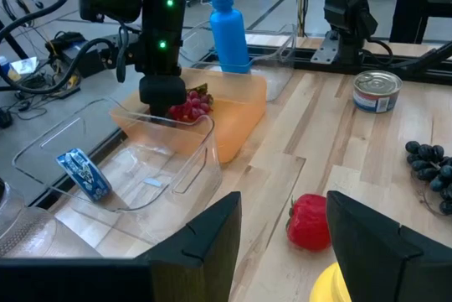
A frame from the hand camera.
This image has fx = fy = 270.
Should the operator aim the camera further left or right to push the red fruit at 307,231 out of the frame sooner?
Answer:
left
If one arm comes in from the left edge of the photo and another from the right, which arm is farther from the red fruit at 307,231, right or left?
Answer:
left
